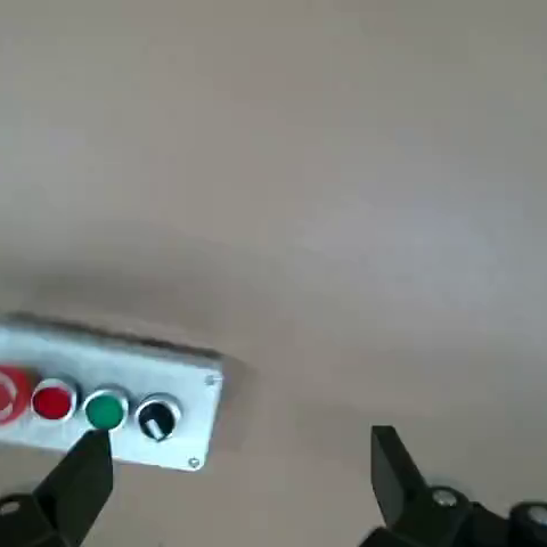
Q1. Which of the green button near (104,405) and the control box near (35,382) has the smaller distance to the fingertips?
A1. My pick is the green button.

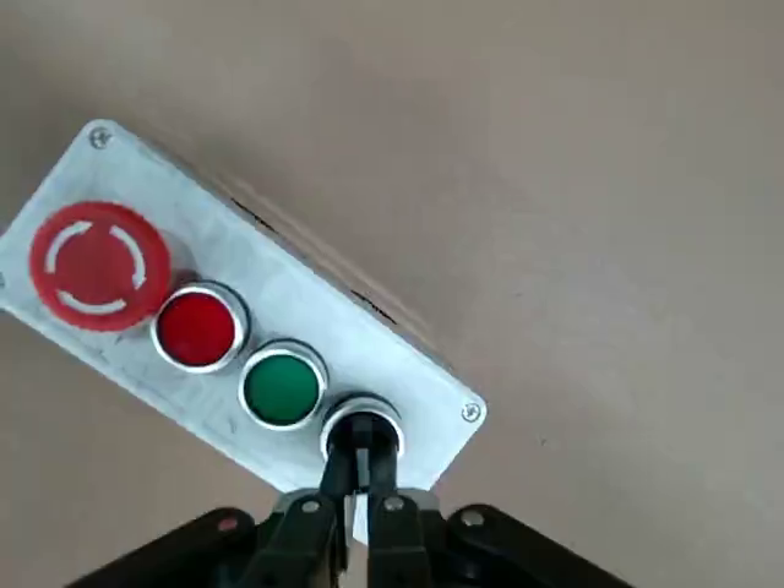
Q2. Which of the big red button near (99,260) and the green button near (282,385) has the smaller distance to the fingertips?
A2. My pick is the green button.

